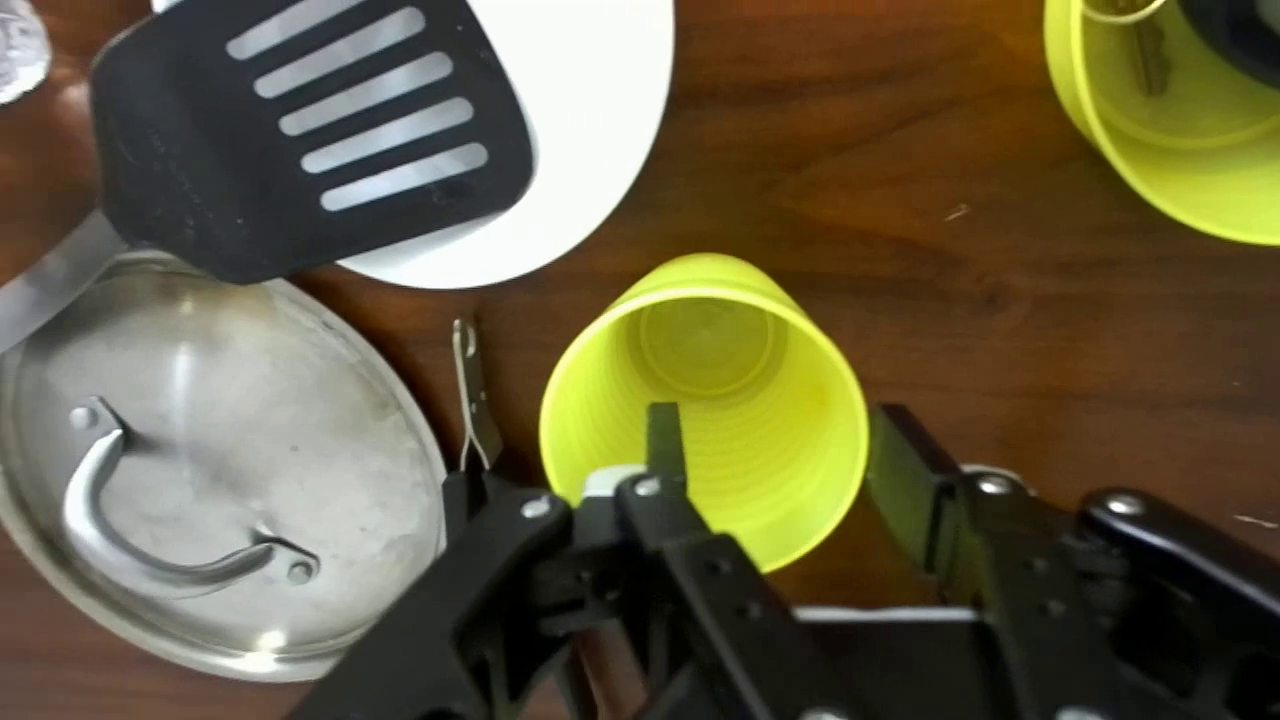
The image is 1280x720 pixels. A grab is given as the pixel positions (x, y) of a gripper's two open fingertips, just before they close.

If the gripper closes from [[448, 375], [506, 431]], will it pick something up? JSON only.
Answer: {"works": false, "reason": "finger_hits_object"}

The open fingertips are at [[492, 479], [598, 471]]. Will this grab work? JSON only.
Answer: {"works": false, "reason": "finger_hits_object"}

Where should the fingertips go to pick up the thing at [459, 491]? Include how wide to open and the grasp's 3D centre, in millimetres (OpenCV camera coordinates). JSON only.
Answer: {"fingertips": [[440, 410], [523, 408]], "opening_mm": 30, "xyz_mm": [-58, 16, 259]}

